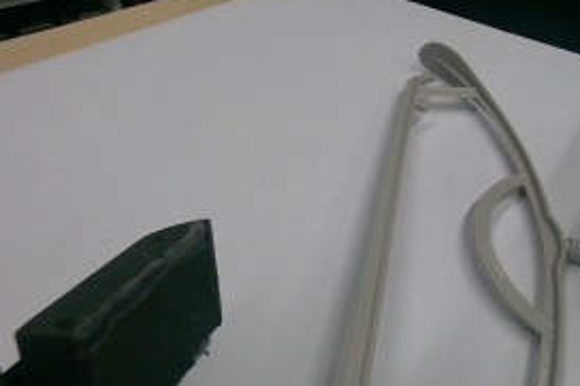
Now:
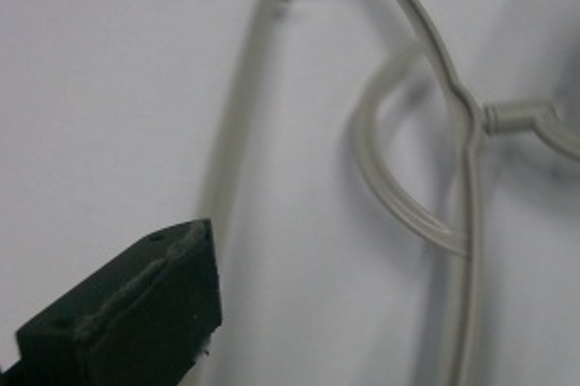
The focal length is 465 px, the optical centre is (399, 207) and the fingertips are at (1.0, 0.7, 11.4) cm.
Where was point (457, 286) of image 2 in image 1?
[547, 361]
